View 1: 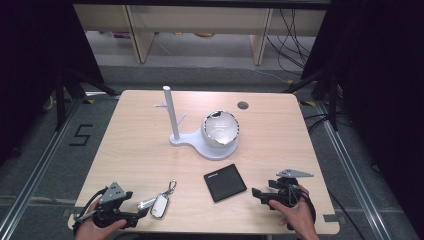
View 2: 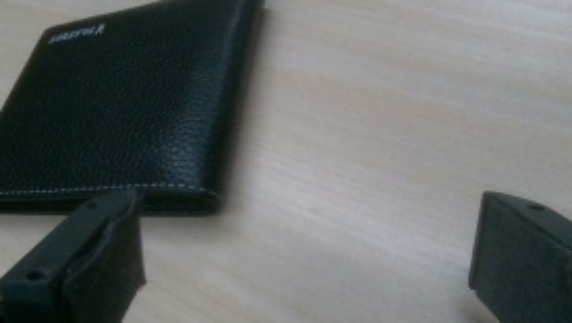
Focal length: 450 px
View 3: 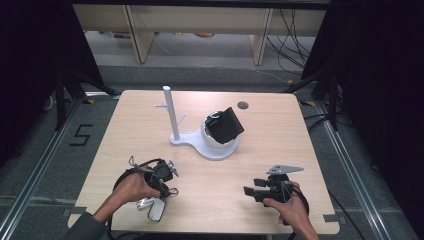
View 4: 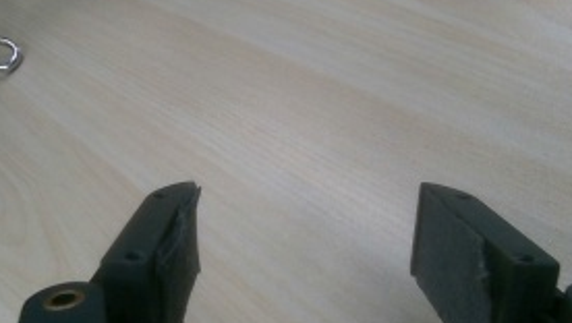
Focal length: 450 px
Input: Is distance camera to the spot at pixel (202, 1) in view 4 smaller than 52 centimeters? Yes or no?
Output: yes
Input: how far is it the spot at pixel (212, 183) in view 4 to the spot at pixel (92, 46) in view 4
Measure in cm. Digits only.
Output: 12.5
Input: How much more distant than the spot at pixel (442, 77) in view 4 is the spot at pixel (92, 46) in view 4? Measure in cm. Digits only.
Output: 7.3
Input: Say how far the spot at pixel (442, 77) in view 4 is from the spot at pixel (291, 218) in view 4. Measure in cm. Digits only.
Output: 7.6
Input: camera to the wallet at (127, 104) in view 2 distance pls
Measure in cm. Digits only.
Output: 16.4
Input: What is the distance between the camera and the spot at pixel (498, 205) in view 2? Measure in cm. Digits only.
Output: 8.7
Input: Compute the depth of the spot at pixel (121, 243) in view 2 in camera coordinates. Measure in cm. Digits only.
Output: 8.1
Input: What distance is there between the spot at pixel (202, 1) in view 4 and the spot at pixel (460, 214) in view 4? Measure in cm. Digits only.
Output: 19.1
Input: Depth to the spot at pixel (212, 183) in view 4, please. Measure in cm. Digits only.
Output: 17.4
